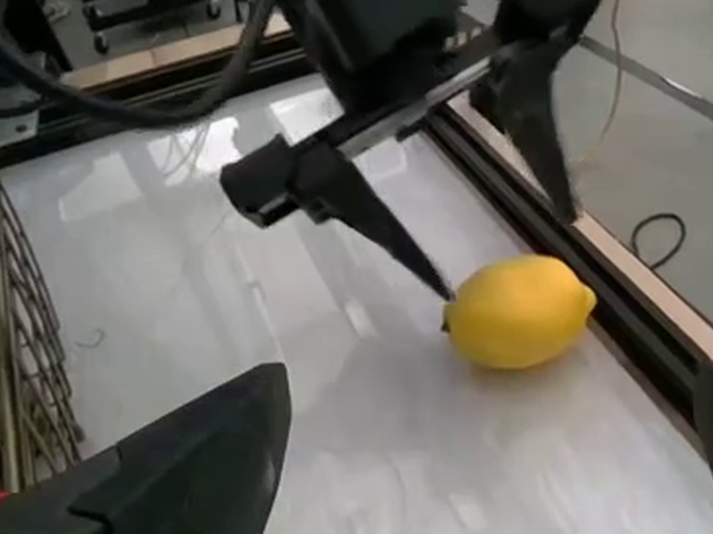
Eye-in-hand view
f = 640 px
Input: How far back from the lens is the lemon at (519, 311)?
Output: I'd estimate 11.0 inches.
Input: In this picture, how far from the camera is point (309, 283)?
Output: 15.2 inches.
Input: Please estimate how far point (167, 0) lies from the lemon at (519, 311).
Output: Estimated: 127.4 inches.
Input: From the camera, how far is point (340, 126)?
Output: 11.2 inches.
